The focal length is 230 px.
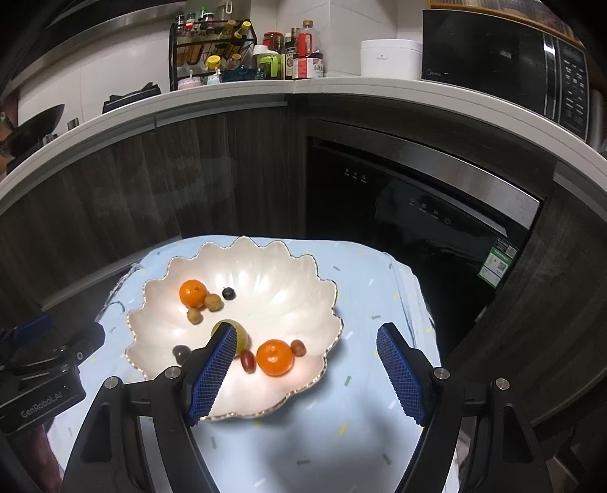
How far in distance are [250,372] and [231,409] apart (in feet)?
0.198

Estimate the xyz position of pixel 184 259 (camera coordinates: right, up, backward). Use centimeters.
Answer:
(-19.6, 0.6, -34.5)

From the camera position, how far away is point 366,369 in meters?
0.271

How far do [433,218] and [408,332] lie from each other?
21.7cm

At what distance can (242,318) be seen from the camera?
331mm

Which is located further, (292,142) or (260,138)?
(292,142)

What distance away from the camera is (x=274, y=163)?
635mm

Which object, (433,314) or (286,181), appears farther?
(286,181)

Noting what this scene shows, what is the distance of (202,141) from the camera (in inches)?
18.90

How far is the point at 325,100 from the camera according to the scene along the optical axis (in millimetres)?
477

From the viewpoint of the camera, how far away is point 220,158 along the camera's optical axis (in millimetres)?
535

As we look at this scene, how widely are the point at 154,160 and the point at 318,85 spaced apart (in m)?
0.424

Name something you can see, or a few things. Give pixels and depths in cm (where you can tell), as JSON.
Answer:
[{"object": "built-in dishwasher", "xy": [417, 197], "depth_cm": 39.7}, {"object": "microwave", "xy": [512, 57]}, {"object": "white scalloped dish", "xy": [266, 266], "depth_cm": 36.8}, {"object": "green-yellow fruit", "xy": [243, 336], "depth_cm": 27.4}]

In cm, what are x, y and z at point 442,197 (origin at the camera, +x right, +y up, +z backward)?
(23.9, 11.6, -35.1)

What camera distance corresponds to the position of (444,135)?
29.6 centimetres

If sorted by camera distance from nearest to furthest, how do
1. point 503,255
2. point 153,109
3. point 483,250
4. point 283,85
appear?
point 503,255, point 483,250, point 153,109, point 283,85

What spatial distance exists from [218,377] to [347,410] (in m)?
0.205

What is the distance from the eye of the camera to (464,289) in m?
0.374
